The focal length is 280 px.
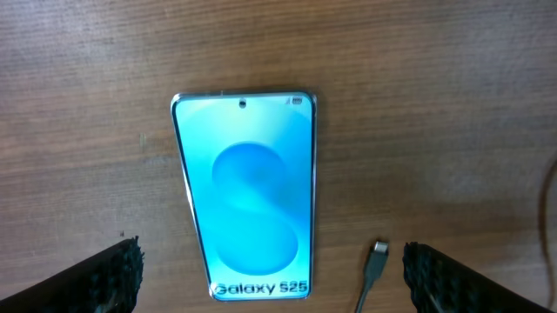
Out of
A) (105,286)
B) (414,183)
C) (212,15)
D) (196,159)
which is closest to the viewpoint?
(105,286)

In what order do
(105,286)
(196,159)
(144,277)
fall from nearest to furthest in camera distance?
1. (105,286)
2. (196,159)
3. (144,277)

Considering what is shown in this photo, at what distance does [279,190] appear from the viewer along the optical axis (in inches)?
6.23

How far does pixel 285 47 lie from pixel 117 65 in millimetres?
81

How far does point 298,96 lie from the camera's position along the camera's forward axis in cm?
13.5

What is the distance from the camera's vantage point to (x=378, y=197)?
0.174m

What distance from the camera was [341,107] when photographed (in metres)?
0.148

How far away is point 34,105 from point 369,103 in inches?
6.75

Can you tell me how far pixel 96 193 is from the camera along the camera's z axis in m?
0.165

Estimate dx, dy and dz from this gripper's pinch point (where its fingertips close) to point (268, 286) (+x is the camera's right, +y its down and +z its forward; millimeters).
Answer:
(-6, 55, 98)

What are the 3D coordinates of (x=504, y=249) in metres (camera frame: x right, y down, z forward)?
(0.160, 0.066, 0.198)

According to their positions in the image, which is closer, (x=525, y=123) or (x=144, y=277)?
(x=525, y=123)

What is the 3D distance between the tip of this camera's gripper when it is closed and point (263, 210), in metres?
0.069

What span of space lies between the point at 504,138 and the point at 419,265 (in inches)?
4.60

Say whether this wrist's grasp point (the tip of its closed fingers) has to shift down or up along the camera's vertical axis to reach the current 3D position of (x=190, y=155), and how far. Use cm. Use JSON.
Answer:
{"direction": "up", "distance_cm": 3.5}

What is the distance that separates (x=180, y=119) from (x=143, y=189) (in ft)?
0.180

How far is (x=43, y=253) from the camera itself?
183 millimetres

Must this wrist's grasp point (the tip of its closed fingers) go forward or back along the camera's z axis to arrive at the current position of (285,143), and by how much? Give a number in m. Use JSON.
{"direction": "forward", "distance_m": 0.050}

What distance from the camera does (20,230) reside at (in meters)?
0.174

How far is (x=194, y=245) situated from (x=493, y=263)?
0.214 m

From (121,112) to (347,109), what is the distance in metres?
0.117

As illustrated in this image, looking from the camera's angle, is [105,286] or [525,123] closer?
[105,286]

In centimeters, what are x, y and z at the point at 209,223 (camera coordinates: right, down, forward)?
(-4.2, 4.0, 16.9)

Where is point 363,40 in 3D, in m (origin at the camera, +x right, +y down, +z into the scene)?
(0.040, -0.056, 0.134)

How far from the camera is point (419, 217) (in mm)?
182

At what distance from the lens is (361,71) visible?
0.140 m

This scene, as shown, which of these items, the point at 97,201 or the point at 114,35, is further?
the point at 97,201
